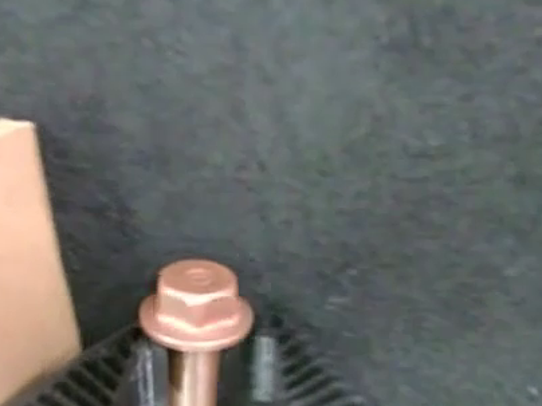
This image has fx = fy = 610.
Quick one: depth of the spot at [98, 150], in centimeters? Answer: I'd say 11.5 centimeters.
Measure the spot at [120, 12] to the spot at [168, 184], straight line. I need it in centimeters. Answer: Roughly 3.3 centimeters in a straight line.
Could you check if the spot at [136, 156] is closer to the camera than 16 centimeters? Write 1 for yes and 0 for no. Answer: 1
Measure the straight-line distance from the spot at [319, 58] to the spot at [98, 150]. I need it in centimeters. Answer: Close to 4.5 centimeters.
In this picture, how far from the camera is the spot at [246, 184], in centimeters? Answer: About 11.9 centimeters.
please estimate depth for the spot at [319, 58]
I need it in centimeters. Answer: Roughly 11.0 centimeters from the viewpoint.
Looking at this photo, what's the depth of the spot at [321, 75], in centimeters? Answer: Around 11.1 centimeters.
